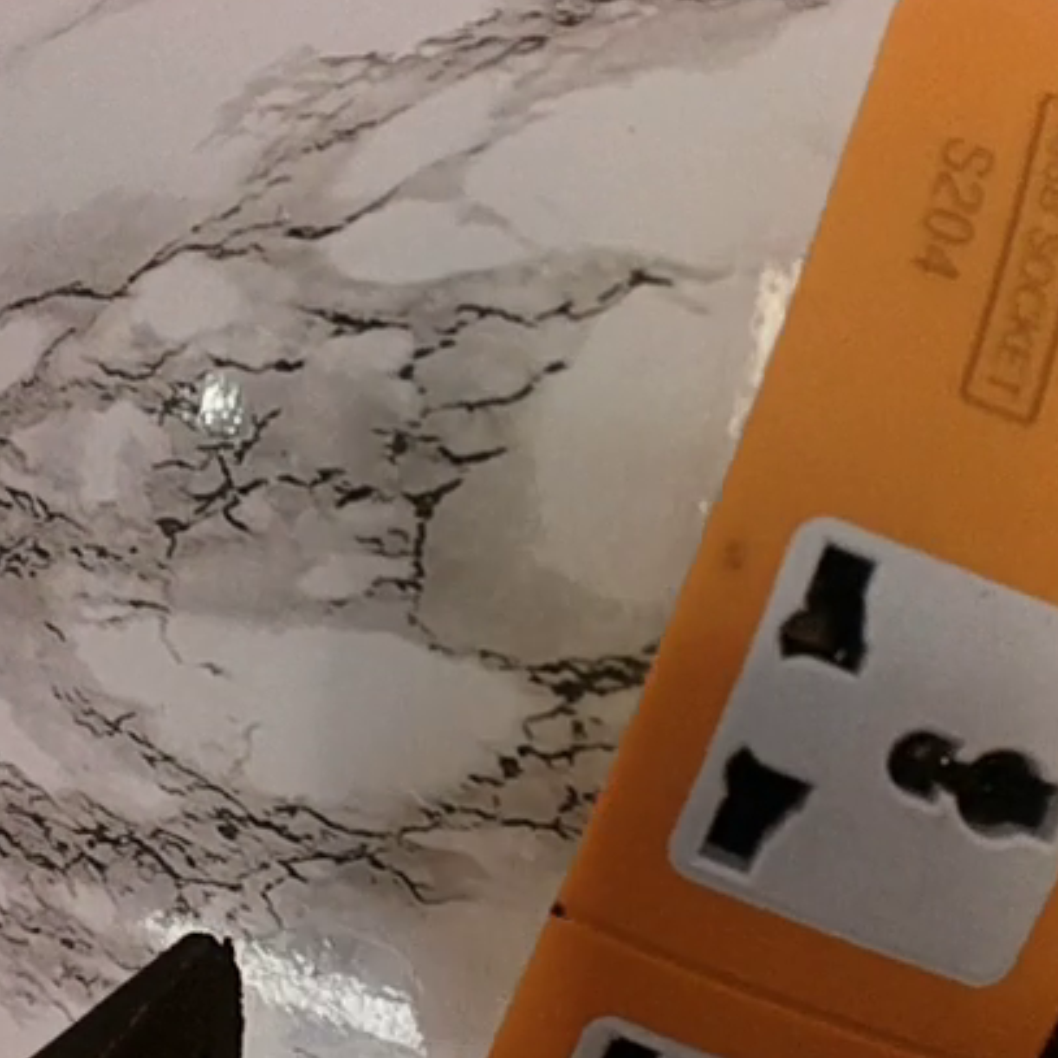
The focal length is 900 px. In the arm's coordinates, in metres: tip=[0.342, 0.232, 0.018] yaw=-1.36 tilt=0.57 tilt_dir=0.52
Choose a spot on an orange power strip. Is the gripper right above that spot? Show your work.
Orange power strip: at (905, 749)
Where the gripper would land: (606, 991)
Offset right in the image ≈ 0.029 m
Offset up in the image ≈ 0.032 m
Image right, in the arm's axes = (cos(yaw), sin(yaw)) = (cos(-1.36), sin(-1.36)) = (0.209, -0.978)
Image up, in the arm's axes = (-sin(yaw), cos(yaw)) = (0.978, 0.209)
Move = offset right × image right + offset up × image up = 0.029 × (0.209, -0.978) + 0.032 × (0.978, 0.209) = (0.037, -0.022) m
Target = tip + move = (0.342, 0.232) + (0.037, -0.022) = (0.379, 0.210) m
Length of the move = √(0.037² + (-0.022)²) = 0.043 m
Lined up (within 0.02 m)? 0.043 ≥ 0.02, so no
